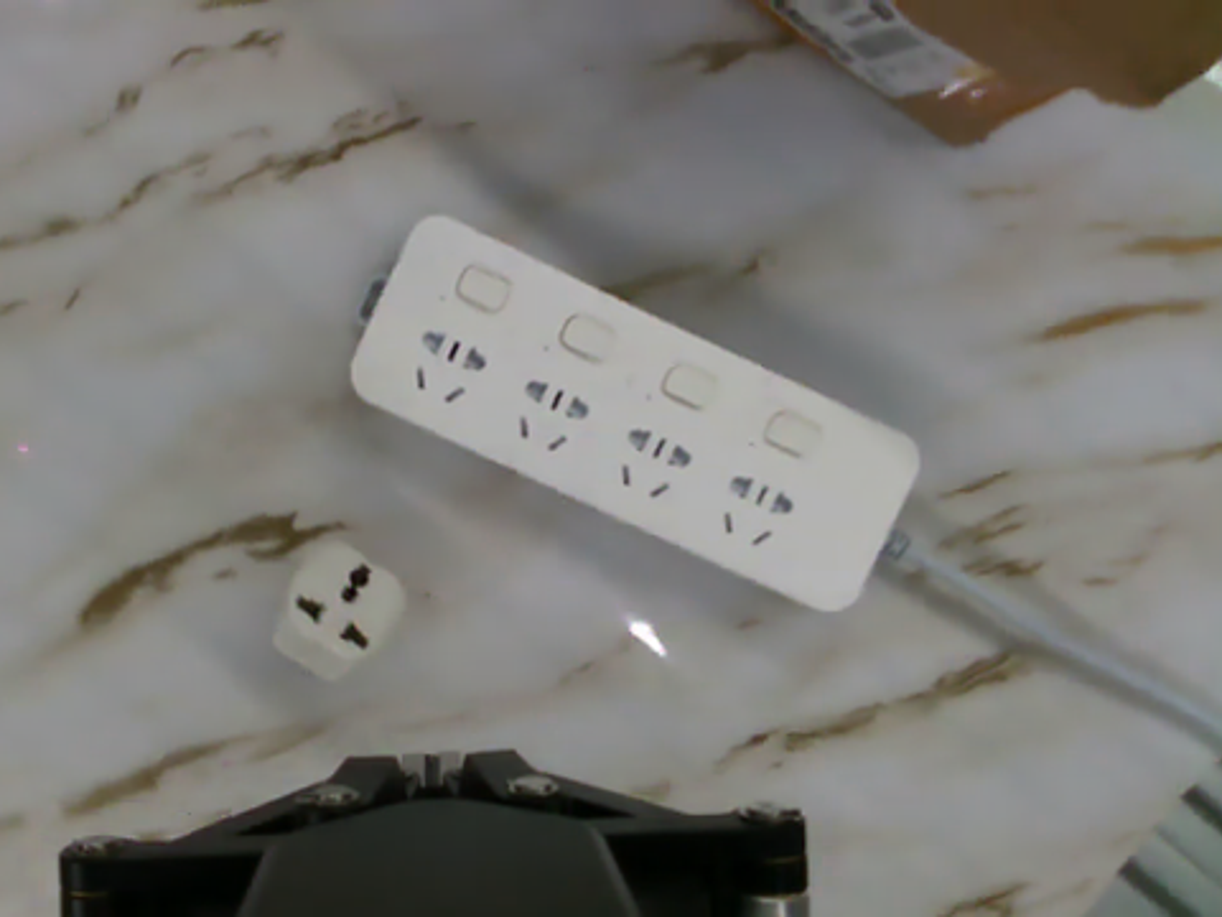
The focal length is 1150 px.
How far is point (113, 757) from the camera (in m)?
0.458
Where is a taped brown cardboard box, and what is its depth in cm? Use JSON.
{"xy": [963, 59], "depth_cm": 36.5}
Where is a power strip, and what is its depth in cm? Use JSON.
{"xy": [512, 357], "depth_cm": 42.6}
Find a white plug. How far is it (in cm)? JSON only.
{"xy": [347, 597], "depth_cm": 43.6}
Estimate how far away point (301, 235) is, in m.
0.448
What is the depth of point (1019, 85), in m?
0.367
